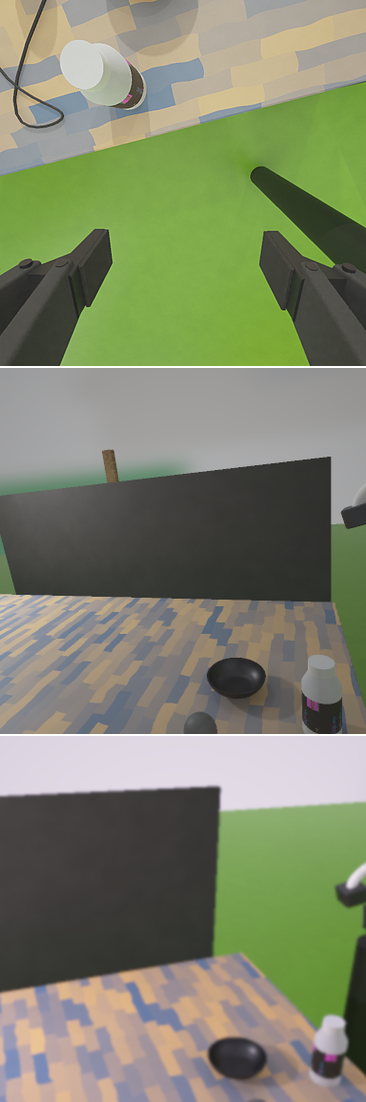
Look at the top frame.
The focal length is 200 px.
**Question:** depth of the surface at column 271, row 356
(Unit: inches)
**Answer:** The surface at column 271, row 356 sits about 48.6 inches away.

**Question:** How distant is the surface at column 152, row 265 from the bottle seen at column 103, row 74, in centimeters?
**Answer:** ~107.6 centimeters

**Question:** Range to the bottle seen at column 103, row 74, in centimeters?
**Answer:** Roughly 13.9 centimeters.

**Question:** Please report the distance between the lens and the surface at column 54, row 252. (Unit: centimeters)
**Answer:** Looks like 107.7 centimeters.

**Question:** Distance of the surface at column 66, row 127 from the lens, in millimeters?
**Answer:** Somewhere near 249 millimeters.

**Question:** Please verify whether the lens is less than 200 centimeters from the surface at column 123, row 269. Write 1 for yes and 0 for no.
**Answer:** 1

